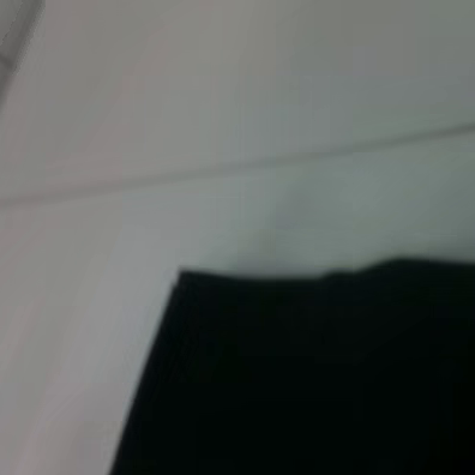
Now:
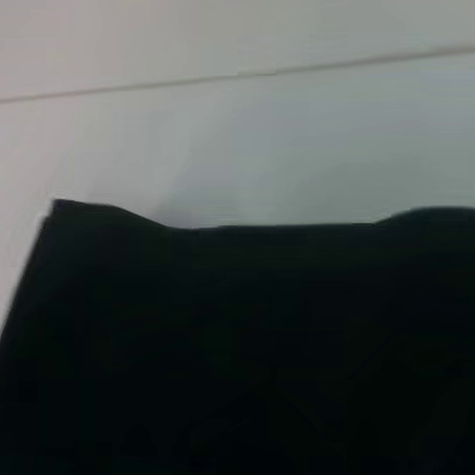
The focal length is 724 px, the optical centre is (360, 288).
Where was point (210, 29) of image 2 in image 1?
[308, 83]
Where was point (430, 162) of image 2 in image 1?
out of view
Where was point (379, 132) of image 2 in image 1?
[463, 176]
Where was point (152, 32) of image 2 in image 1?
[259, 89]
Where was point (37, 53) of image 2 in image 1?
[164, 112]
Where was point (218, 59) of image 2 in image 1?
[318, 112]
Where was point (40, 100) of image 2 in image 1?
[170, 156]
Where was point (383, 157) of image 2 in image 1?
[467, 200]
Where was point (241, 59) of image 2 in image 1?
[337, 111]
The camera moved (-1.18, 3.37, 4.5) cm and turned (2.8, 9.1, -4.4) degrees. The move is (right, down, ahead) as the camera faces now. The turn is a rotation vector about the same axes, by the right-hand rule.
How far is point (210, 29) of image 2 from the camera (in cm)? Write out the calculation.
Match in image 1: (308, 83)
Lens distortion: small
Corrected for the turn = (308, 83) rotated by (-2.8, -9.1, 4.4) degrees = (207, 109)
Disparity in y = 109 - 29 = 80 px
Pixels from centre = 109 - 288 = -179 px
Depth = (focal length · move down - pixels from centre · move ahead) / disparity = (724 · 3.37 - (-179) · 4.5) / 80 = (2439.88 - (-805.5)) / 80 = 3245.38 / 80 = 40.6 cm
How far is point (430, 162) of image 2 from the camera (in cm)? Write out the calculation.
Match in image 1: out of view, so can't triangulate
Depth ≈ 30.6 cm
